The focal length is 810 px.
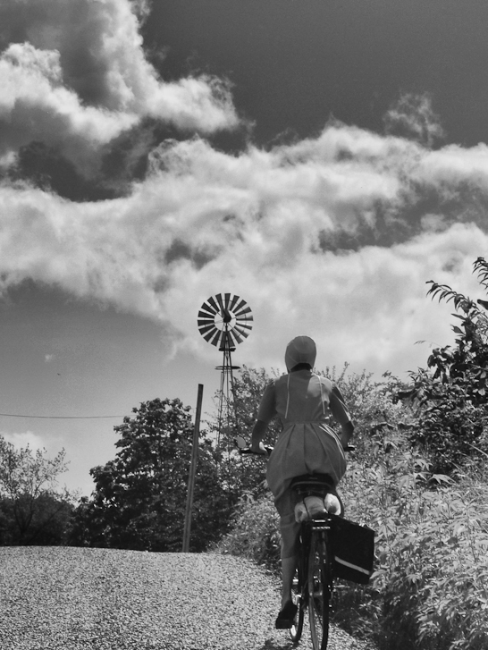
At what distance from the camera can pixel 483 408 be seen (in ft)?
35.5

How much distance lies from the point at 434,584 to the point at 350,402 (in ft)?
72.5

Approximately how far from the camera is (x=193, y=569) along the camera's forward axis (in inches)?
361

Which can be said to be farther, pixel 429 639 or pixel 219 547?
pixel 219 547

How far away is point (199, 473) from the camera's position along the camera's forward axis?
139ft

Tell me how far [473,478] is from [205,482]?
114 ft

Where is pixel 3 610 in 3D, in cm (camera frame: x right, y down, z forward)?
(-198, 235, 675)

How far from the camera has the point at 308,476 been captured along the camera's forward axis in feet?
17.7

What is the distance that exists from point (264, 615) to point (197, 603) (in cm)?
68

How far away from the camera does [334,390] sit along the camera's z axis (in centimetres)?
589

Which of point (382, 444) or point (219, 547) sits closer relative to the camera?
point (382, 444)

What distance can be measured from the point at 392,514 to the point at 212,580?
235cm

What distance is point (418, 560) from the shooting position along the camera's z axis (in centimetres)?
594

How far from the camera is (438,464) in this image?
1040cm

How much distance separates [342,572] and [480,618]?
840 mm

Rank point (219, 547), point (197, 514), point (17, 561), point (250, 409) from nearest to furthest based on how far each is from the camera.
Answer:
1. point (17, 561)
2. point (219, 547)
3. point (250, 409)
4. point (197, 514)

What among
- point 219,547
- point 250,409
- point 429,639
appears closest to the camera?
point 429,639

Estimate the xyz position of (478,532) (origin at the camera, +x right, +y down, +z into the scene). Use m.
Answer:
(1.75, 1.55, 6.03)

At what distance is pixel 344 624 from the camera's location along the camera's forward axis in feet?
20.8

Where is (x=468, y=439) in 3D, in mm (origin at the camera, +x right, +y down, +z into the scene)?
(2969, 1513, 10639)

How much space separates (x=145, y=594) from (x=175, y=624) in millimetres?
1322

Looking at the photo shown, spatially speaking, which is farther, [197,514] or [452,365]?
[197,514]

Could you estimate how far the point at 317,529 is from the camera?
5.09 m
